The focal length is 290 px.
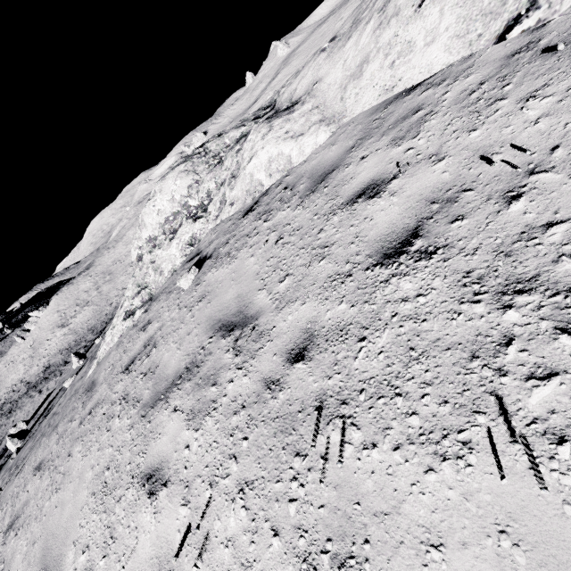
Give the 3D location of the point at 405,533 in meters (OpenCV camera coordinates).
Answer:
(0.65, 1.34, 1.54)

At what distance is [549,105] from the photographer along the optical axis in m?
2.31

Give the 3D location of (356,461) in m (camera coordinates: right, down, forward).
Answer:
(0.47, 1.17, 1.90)

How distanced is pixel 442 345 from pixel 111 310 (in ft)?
169

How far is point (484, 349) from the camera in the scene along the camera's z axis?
68.5 inches

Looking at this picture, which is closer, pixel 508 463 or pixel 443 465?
pixel 508 463

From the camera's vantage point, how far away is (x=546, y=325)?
160 centimetres

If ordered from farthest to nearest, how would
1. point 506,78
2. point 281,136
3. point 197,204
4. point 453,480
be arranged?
point 197,204, point 281,136, point 506,78, point 453,480

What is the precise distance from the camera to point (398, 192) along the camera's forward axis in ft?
9.86

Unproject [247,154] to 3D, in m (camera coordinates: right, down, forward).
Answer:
(-0.93, -3.20, 6.98)

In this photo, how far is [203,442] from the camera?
3029 mm

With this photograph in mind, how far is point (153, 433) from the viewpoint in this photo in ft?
12.4

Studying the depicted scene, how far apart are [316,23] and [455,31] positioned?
91.4 metres

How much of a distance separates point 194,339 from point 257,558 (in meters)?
2.88

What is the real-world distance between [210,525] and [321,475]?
3.96ft

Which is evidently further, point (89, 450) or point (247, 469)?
point (89, 450)

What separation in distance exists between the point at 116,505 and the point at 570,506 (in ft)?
14.4

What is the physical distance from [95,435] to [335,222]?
555cm

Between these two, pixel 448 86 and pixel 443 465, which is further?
pixel 448 86

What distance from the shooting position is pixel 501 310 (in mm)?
1787

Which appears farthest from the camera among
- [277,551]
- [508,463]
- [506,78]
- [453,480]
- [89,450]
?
[89,450]

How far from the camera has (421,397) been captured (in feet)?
6.03

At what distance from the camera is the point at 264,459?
2402 millimetres
